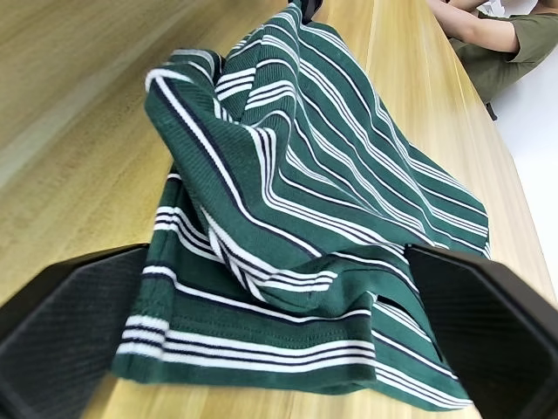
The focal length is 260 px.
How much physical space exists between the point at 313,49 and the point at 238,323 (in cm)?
19.6

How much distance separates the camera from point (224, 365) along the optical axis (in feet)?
0.317

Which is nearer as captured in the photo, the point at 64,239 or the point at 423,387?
the point at 64,239

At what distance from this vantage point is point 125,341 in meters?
0.078

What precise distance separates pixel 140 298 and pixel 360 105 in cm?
21.2

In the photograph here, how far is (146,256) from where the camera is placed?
0.090 metres

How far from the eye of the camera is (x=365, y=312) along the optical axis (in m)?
0.126

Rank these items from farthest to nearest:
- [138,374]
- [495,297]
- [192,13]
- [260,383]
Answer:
[192,13] → [260,383] → [138,374] → [495,297]

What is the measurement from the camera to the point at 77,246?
0.085 m

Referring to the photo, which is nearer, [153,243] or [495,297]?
[495,297]

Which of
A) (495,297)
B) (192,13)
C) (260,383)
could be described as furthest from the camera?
(192,13)

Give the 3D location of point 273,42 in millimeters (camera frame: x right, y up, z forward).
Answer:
(-3, 97, 141)

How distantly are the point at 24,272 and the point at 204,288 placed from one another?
5.2 centimetres

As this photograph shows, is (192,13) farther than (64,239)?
Yes

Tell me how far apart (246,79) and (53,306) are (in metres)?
0.122

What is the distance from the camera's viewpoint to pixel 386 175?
22.4cm

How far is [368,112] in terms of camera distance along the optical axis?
224 millimetres

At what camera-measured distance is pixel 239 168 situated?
9.4 centimetres

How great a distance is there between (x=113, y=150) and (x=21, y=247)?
0.043 metres

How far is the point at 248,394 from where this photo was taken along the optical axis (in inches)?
4.02

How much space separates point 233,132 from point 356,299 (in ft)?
0.317

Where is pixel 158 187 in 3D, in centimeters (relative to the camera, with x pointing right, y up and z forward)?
(-4.7, 1.5, 10.4)

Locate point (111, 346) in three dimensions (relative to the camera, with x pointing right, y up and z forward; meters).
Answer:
(-0.046, -0.033, 0.072)
